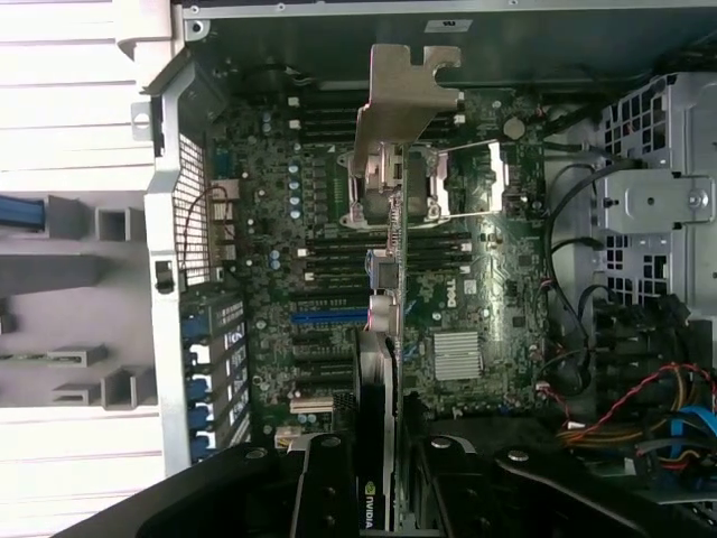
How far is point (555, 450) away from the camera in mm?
340

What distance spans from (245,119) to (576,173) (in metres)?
0.317

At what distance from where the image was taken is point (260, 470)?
9.2cm

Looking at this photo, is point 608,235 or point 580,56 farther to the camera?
point 608,235

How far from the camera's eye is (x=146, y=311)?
424mm

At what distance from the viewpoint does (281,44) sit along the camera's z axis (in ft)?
0.997

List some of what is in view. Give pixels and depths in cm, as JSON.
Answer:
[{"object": "silver metal bracket", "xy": [402, 94], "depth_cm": 11.4}]

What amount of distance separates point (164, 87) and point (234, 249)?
15.4 cm

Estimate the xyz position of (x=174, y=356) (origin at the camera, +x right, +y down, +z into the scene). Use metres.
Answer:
(-0.109, 0.049, 0.261)

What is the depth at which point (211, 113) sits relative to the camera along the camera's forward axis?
335mm

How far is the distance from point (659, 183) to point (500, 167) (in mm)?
119

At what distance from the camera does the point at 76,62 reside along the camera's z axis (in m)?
0.416

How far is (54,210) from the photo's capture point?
0.384 metres

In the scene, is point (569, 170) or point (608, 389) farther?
point (569, 170)

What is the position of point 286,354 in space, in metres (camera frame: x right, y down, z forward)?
(-0.067, 0.076, 0.415)

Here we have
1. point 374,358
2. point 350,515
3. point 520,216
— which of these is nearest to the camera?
point 350,515

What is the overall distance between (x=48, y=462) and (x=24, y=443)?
0.030 metres

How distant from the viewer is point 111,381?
0.393 meters
